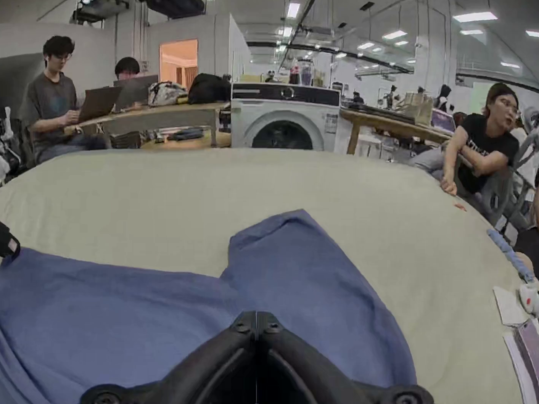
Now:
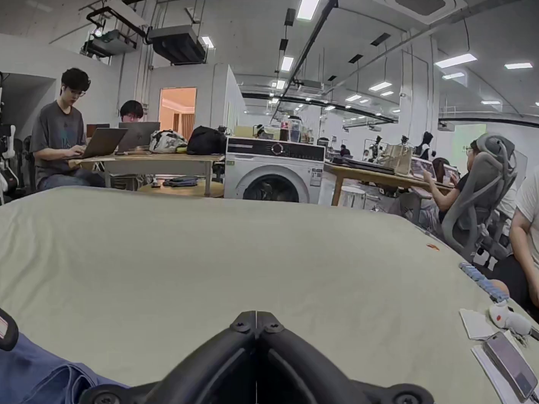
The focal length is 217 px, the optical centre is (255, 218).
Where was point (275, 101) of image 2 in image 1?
[282, 49]
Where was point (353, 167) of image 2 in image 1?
[370, 113]
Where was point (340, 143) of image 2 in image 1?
[353, 91]
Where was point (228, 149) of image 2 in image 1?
[233, 95]
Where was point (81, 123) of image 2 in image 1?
[73, 89]
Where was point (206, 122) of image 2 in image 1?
[209, 72]
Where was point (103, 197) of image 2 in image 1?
[101, 161]
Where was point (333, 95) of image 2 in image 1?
[344, 43]
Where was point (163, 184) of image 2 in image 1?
[167, 139]
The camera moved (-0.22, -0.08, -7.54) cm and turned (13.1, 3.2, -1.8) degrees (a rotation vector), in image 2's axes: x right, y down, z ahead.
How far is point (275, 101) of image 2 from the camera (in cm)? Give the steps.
Same point in image 1: (282, 49)
Lens distortion: too large to triangulate
Depth by eye ≈ 736.8 cm
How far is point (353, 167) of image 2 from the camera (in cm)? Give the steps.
Same point in image 1: (370, 113)
Lens distortion: too large to triangulate
Depth by eye ≈ 123.9 cm
